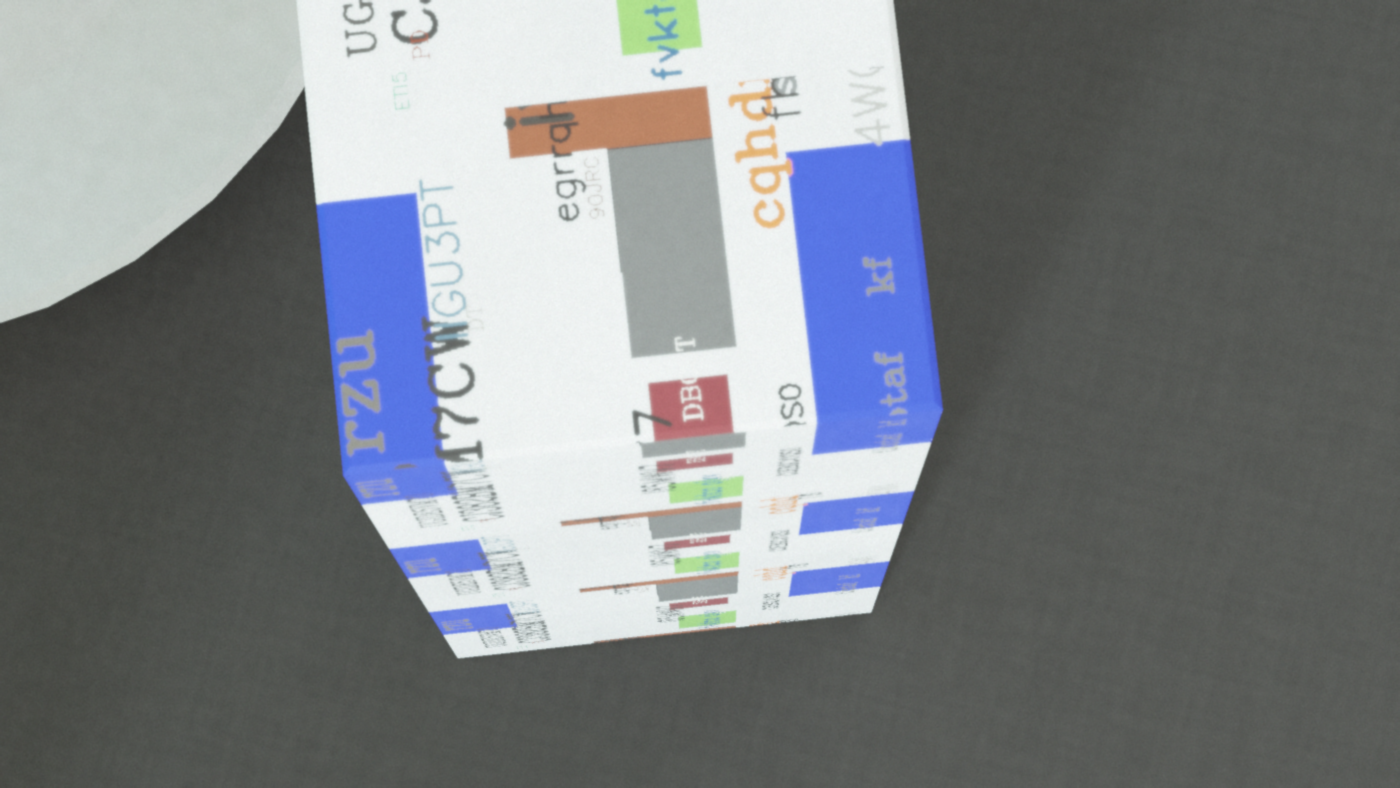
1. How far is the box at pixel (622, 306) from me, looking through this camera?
47.6 centimetres.
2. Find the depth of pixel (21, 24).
70.0 centimetres.
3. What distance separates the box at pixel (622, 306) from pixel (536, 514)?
5.5 centimetres.
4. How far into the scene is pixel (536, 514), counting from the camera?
52.4 centimetres.
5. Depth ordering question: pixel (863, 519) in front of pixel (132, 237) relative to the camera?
Yes.
